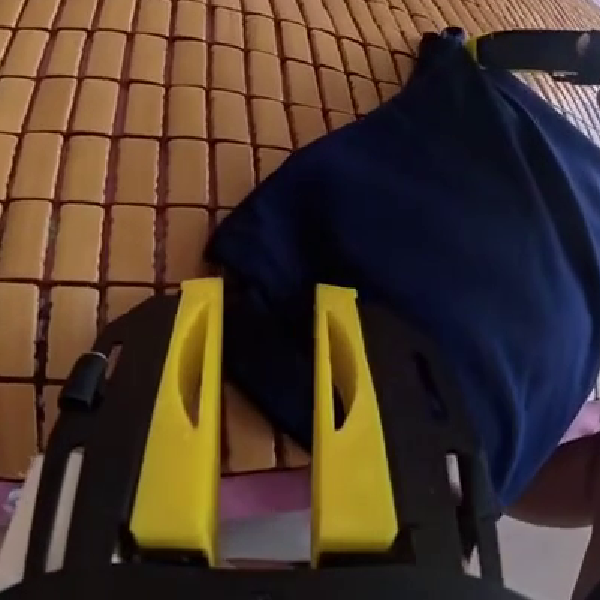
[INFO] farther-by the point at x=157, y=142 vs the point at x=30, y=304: 6cm
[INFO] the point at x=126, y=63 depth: 26cm
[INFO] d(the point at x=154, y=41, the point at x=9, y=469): 30cm
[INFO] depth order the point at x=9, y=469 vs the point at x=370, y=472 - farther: The point at x=9, y=469
